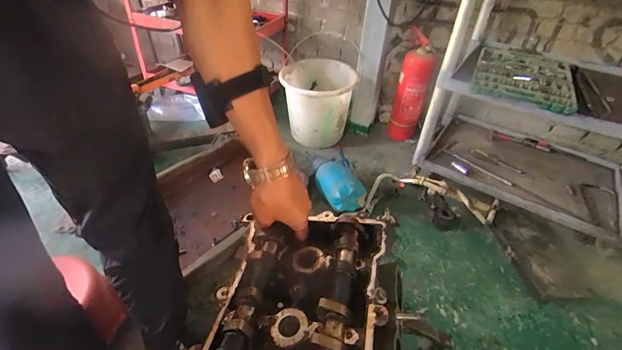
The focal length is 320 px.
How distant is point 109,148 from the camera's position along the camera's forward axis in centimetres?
46.5

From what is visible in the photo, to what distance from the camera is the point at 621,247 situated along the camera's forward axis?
993 mm

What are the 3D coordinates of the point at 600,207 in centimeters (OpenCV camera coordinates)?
(92.3, 10.2, 104.5)

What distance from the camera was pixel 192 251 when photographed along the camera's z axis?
1.058 m

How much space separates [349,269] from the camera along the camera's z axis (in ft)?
1.238

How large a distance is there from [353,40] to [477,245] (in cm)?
93.8

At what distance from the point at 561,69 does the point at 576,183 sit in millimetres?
395

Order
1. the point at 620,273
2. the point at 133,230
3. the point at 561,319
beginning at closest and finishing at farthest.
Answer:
the point at 133,230, the point at 561,319, the point at 620,273

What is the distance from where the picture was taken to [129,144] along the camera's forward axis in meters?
0.480

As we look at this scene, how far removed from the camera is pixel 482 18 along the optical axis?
46.53 inches

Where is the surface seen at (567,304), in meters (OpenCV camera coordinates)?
(0.719, 0.361, 0.922)

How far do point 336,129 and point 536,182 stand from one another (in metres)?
0.759

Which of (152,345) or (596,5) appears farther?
(596,5)

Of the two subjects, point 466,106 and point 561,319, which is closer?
point 561,319

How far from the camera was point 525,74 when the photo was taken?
100.2 centimetres

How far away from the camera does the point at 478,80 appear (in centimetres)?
99.1

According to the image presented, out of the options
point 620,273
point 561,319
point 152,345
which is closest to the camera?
point 152,345

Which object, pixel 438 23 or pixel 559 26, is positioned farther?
pixel 438 23

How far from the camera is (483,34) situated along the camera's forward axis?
1.205 metres

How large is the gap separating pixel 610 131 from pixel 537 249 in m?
0.398

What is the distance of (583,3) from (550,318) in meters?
0.988

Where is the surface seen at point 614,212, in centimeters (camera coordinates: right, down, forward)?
(94.2, 11.5, 101.9)

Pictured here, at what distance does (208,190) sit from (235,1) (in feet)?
3.288
